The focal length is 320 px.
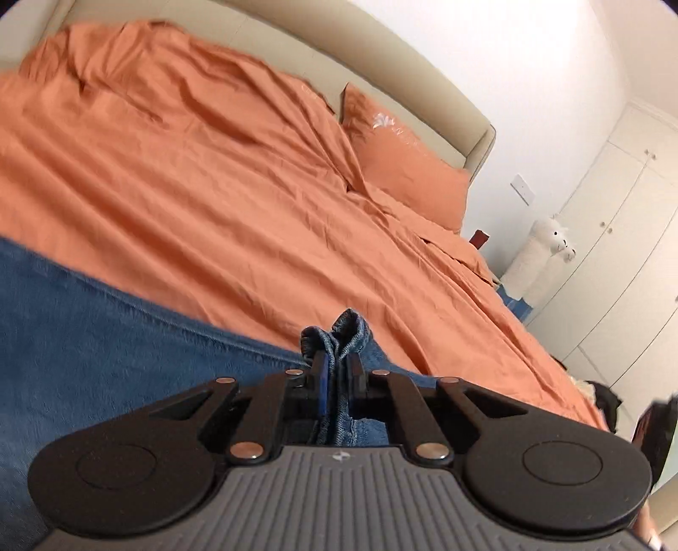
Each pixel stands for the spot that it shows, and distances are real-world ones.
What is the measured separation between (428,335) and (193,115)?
0.617 m

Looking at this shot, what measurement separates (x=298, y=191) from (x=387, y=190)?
0.506m

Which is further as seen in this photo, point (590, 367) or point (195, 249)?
point (590, 367)

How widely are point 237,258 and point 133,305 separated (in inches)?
5.36

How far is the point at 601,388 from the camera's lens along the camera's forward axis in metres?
1.370

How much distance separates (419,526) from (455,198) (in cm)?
131.9

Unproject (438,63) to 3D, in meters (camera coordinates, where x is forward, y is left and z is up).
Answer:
(1.098, -0.437, 0.969)

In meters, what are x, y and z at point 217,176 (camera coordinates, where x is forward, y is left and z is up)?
(0.442, 0.187, 0.164)

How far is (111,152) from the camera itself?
30.3 cm

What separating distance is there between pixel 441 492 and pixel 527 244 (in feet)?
6.546

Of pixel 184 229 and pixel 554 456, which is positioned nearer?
pixel 554 456

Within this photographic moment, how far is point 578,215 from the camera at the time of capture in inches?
74.83

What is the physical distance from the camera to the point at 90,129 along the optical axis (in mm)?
309

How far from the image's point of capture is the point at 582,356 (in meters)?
1.721

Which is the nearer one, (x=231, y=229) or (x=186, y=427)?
(x=186, y=427)

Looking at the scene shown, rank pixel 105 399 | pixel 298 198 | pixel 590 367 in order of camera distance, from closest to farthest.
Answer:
pixel 105 399
pixel 298 198
pixel 590 367

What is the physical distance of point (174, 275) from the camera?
0.797 ft

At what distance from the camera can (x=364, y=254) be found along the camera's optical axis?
0.528 meters

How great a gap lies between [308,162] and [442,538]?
2.558ft

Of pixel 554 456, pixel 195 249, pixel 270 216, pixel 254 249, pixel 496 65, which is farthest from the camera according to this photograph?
pixel 496 65

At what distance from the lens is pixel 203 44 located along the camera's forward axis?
0.567 m

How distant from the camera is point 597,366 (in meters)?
1.600

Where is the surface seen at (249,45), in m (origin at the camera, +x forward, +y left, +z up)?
(0.771, 0.289, 0.763)
